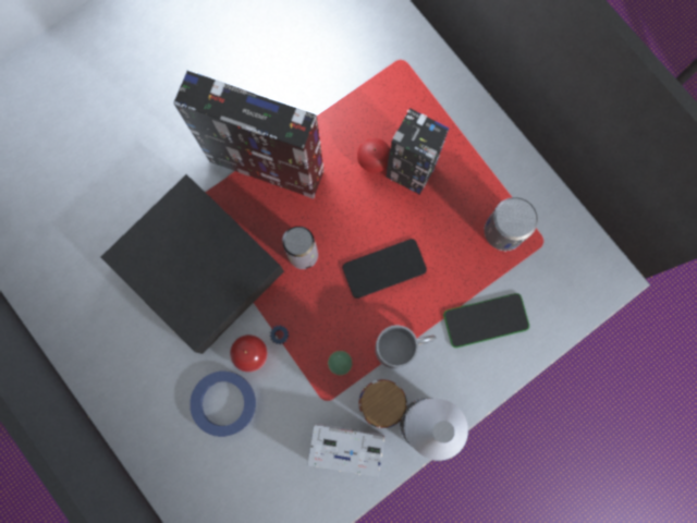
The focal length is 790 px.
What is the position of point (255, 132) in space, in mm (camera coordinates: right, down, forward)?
(-137, -189, 1155)

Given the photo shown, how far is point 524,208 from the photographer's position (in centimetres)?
132.6

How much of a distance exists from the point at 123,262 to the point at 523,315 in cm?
70.4

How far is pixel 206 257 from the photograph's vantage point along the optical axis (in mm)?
1352

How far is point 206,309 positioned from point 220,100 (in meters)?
0.368

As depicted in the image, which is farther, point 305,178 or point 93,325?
point 93,325

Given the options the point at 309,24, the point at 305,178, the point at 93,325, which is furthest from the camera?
the point at 309,24

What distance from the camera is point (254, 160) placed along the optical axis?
4.343 ft

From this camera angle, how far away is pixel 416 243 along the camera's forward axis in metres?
1.421

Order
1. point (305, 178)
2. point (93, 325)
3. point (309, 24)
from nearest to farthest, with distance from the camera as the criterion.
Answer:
point (305, 178), point (93, 325), point (309, 24)

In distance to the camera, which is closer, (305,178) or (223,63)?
(305,178)

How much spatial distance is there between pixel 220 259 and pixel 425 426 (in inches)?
18.50

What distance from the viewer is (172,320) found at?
133.4 cm

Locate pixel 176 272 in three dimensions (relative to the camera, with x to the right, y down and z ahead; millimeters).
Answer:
(-293, 20, 1348)

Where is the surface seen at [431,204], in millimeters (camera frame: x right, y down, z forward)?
(152, -105, 1441)

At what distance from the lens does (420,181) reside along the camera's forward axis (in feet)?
4.464

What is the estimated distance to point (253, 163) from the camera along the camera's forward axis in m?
1.349

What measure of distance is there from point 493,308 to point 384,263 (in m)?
0.210

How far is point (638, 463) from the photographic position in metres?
2.240

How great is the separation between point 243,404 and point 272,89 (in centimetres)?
58.4

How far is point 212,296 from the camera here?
52.78 inches

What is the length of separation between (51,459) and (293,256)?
47.4cm
